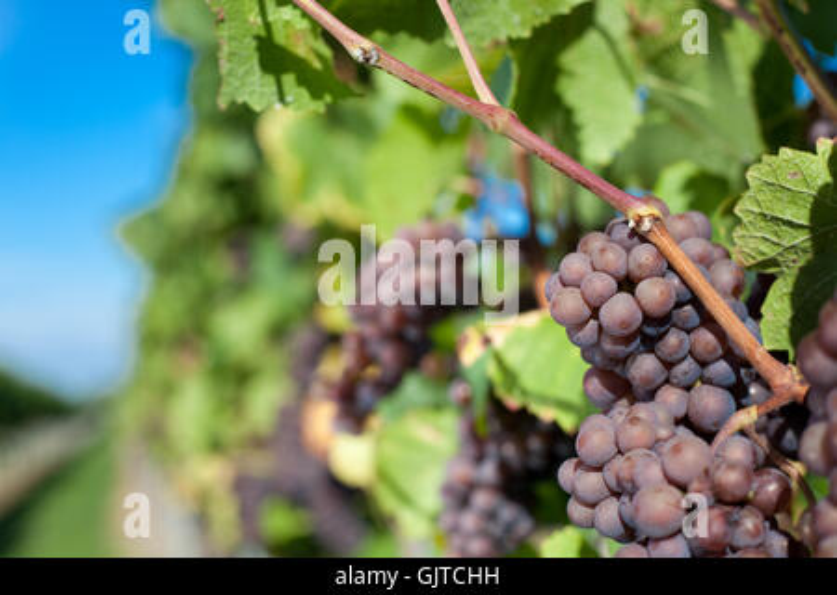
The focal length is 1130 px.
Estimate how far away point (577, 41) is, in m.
0.589
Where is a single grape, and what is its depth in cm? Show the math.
Pixel: (657, 510)
Endpoints: (653, 536), (663, 484)
Size in pixels = √((663 − 653)² + (536 − 484)²) = 53 px
Physical size ≈ 1.9 cm
Distance = focal length × physical size ÷ size in pixels = 1130 × 1.9 ÷ 53 = 40.5 cm
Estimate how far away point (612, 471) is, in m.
0.421
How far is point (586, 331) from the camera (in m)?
0.429
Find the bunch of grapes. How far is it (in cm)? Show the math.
Pixel: (664, 402)
Endpoints: (620, 220), (698, 555)
Size in pixels = √((698 − 620)² + (555 − 220)²) = 344 px
Physical size ≈ 12.8 cm
Distance = focal length × physical size ÷ size in pixels = 1130 × 12.8 ÷ 344 = 42.0 cm
